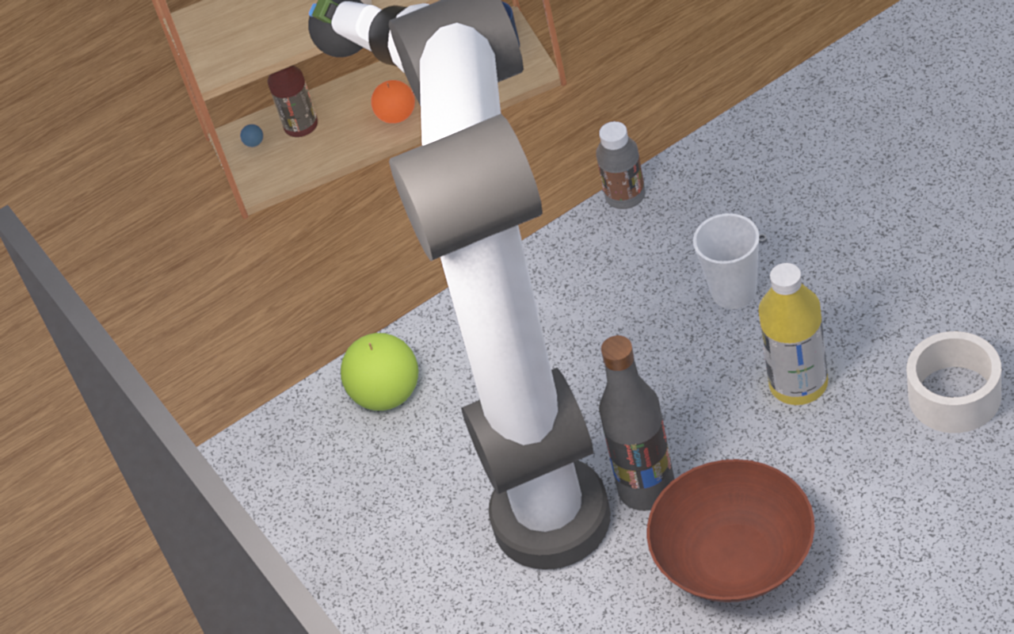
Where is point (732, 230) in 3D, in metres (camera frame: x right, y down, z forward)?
(0.242, -0.093, 2.482)

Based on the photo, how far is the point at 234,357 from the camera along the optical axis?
3.70 meters

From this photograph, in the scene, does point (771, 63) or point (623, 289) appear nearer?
point (623, 289)

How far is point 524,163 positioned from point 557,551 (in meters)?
0.54

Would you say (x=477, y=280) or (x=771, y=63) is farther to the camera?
(x=771, y=63)

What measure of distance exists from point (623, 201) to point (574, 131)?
4.230ft

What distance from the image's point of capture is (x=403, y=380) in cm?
245.0

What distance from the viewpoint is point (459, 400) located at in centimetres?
248.6

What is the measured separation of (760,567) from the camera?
7.493ft

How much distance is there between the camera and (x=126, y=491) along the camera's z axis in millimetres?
3565

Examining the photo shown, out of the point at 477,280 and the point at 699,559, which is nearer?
the point at 477,280

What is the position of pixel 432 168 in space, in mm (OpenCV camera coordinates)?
(-61, -122, 1897)

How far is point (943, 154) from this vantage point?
2.59 m

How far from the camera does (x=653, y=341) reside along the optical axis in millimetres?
2492

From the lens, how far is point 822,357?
7.777ft

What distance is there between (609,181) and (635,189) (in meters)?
0.03

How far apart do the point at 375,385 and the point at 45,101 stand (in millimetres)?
1909

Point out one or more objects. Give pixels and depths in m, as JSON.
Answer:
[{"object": "bowl", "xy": [730, 529], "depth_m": 2.318}, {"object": "bottle", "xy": [633, 429], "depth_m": 2.248}]
